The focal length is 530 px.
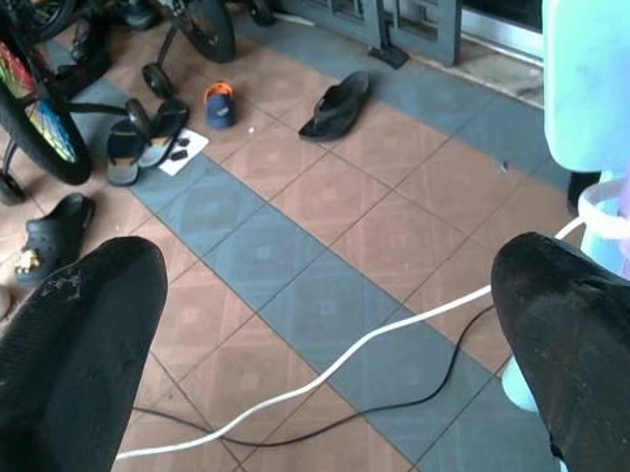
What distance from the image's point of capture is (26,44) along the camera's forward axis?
3.905 ft

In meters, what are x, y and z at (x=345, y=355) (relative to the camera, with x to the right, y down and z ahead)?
(0.050, 0.200, 0.882)

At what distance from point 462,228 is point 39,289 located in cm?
96.7

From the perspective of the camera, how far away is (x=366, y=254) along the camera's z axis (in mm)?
1001

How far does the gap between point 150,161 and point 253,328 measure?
520 millimetres

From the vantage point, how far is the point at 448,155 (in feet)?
3.545

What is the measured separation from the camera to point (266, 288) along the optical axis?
3.307 ft

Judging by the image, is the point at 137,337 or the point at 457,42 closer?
the point at 137,337

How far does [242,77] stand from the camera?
1.367m

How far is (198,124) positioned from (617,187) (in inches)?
44.09

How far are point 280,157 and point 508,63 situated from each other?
1.799 feet

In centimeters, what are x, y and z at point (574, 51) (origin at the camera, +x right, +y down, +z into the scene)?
(18.4, -13.2, 37.7)

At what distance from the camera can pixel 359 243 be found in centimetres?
101.6

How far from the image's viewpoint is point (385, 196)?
106.0 centimetres

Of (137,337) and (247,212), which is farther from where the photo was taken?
(247,212)

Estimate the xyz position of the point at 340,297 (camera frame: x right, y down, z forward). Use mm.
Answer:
(45, 111, 965)

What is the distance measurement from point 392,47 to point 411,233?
20.64 inches

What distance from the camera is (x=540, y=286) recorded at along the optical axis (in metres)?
0.083

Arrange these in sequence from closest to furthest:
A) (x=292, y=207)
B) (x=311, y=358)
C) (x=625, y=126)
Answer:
1. (x=625, y=126)
2. (x=311, y=358)
3. (x=292, y=207)

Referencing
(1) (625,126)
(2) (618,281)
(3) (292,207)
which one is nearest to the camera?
(2) (618,281)

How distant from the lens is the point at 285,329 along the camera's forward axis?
95.3 centimetres

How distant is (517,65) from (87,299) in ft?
4.114

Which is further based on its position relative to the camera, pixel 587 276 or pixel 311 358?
pixel 311 358
